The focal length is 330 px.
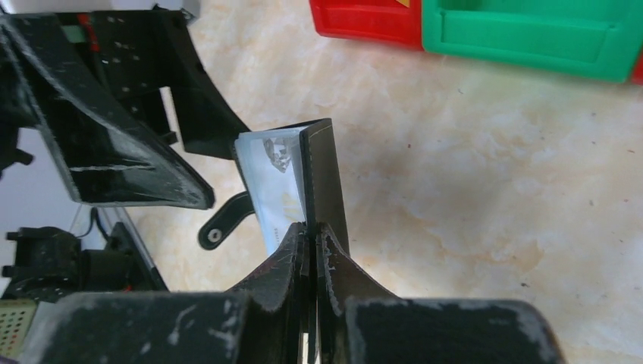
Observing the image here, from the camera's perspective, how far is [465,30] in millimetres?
211

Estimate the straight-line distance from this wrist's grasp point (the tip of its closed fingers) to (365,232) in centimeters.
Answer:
13.4

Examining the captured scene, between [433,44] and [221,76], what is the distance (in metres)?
0.33

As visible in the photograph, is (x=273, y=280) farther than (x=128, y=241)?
No

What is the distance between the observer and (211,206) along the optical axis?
7.03 inches

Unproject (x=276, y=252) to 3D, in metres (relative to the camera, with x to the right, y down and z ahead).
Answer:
(-0.014, 0.022, 0.105)

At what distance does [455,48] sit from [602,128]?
0.10m

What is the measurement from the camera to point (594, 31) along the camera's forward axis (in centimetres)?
16.5

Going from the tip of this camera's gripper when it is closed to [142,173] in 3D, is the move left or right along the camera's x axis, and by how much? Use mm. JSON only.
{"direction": "left", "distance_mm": 96}

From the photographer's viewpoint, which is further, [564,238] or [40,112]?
[564,238]

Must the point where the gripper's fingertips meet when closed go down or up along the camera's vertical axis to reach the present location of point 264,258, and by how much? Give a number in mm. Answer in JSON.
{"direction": "down", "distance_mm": 57}

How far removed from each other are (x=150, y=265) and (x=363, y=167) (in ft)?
1.23

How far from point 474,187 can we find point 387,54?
145 millimetres

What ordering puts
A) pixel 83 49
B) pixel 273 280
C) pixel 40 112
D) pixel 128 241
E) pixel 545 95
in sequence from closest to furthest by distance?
pixel 273 280, pixel 40 112, pixel 83 49, pixel 545 95, pixel 128 241

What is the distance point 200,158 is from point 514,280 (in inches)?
15.54

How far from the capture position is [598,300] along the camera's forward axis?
0.585ft

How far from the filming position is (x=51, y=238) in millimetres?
415

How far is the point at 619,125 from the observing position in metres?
0.19

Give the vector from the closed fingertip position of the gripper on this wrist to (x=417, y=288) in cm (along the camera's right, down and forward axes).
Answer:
(7.4, 5.6, 9.1)

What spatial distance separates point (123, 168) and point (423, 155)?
205 mm

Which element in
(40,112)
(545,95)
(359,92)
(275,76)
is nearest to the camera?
(40,112)

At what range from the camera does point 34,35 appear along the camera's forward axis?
15.1 cm

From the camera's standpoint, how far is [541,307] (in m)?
0.19

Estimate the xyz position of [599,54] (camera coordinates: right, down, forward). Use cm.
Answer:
(14.4, -6.7, 16.7)

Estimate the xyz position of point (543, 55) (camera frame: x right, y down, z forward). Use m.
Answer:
(0.128, -0.074, 0.187)

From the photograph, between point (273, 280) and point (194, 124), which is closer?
point (273, 280)

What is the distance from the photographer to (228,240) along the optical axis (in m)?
0.38
